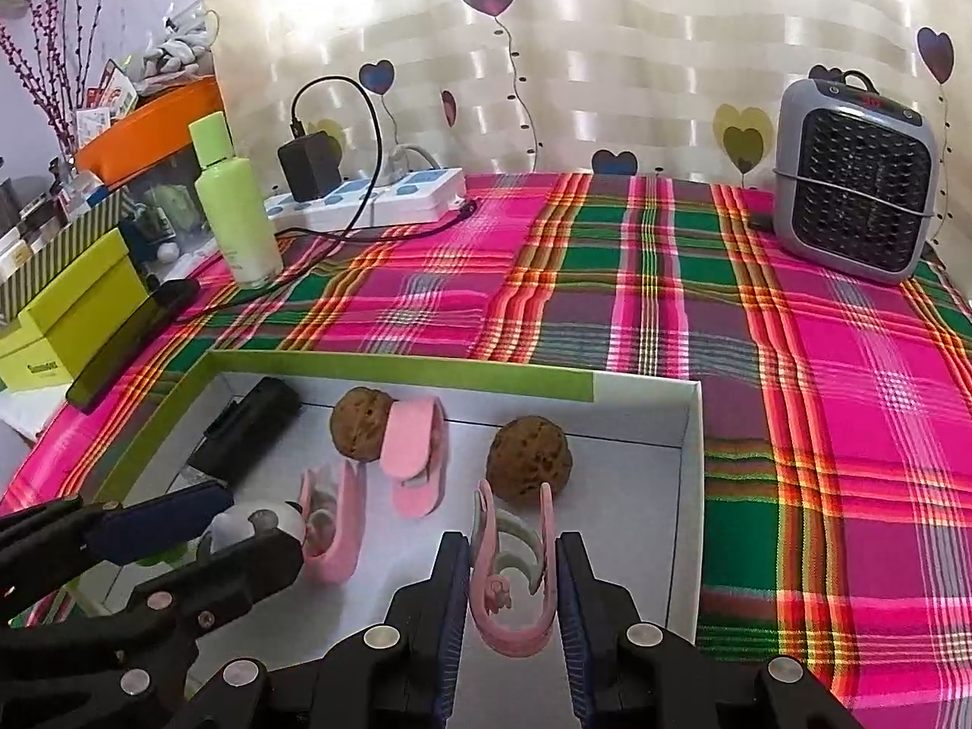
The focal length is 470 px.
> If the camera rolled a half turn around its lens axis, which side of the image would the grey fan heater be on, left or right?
Left
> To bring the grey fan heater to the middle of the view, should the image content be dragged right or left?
Left
